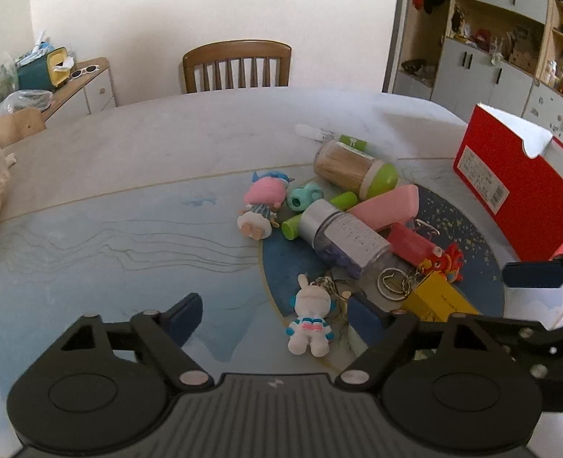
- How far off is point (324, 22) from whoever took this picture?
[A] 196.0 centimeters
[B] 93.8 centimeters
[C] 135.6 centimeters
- [B] 93.8 centimeters
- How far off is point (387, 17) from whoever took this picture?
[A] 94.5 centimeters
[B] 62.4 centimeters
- [A] 94.5 centimeters
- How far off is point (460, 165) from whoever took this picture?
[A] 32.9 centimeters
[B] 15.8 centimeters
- [A] 32.9 centimeters
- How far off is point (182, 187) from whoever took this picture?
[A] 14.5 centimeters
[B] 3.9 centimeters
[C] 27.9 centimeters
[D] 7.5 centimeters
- [C] 27.9 centimeters
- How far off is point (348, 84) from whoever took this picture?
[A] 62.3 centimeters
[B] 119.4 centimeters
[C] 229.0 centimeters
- [B] 119.4 centimeters
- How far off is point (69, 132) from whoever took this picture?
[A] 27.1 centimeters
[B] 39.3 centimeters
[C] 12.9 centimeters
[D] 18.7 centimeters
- [B] 39.3 centimeters
